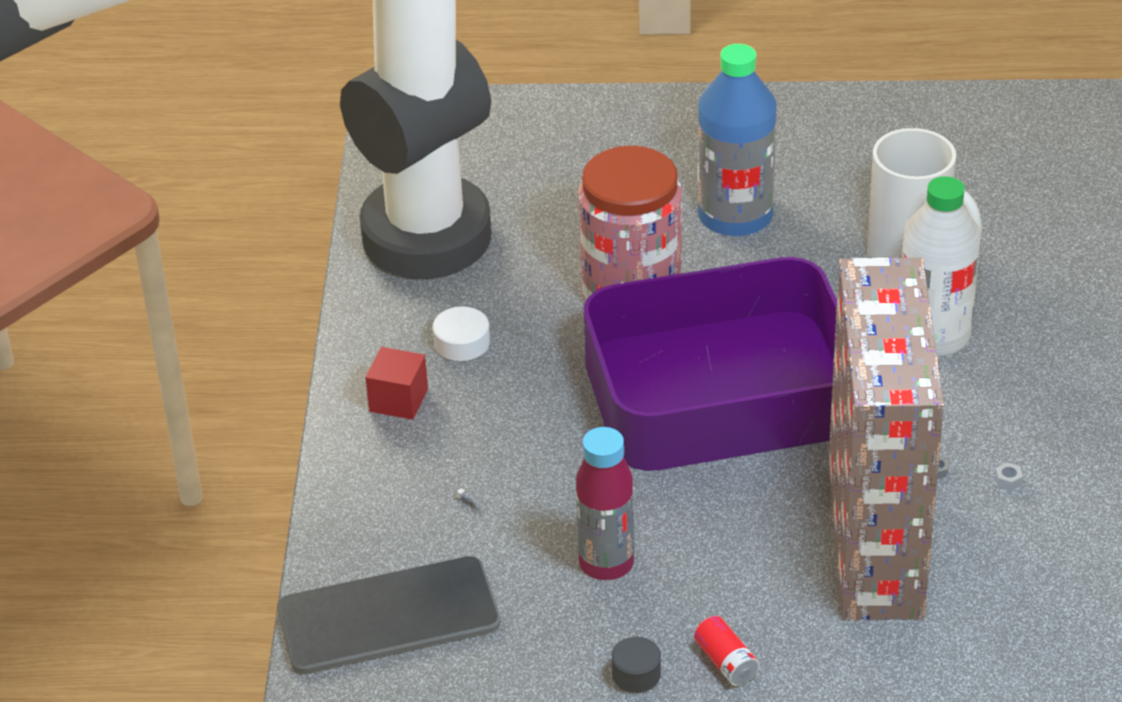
Question: Give me the range from the camera to the bolt at x=466, y=497. Answer in metres.
Answer: 2.08 meters.

Question: How far from the camera would you say the battery at x=727, y=650 is (metres)?
Answer: 1.92 meters.

Question: From where the camera stands, is the cylinder at x=635, y=664 or the point at x=755, y=311 closer?
Answer: The cylinder at x=635, y=664.

Question: Camera-to-point at x=107, y=14 range (metres)?
Answer: 4.05 meters.

Question: Give me the range from the camera to the bin at x=713, y=361. Answer in metres.
Answer: 2.19 meters.

